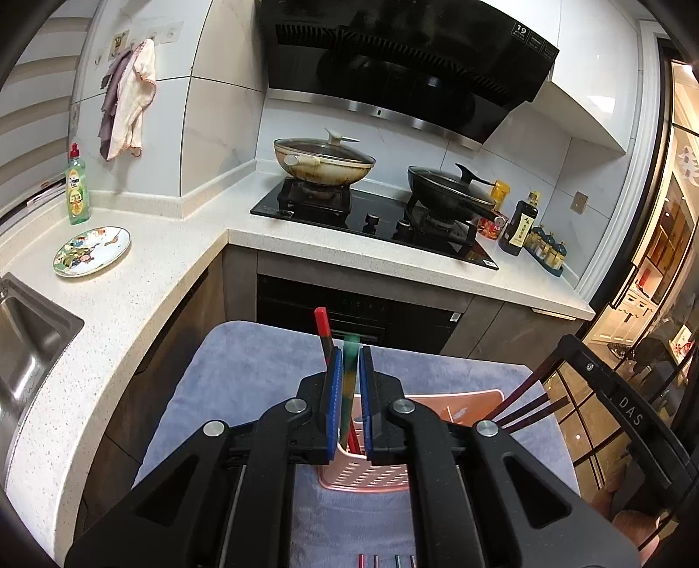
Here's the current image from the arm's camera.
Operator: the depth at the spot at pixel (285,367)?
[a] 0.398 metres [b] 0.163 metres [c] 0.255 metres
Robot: a
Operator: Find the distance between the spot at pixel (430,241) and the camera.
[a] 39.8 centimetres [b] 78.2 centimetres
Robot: b
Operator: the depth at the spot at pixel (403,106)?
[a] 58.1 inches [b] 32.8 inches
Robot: b
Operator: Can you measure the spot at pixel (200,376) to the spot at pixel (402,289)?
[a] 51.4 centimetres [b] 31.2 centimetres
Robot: a
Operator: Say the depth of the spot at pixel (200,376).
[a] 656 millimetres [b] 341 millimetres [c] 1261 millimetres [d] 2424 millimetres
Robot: b
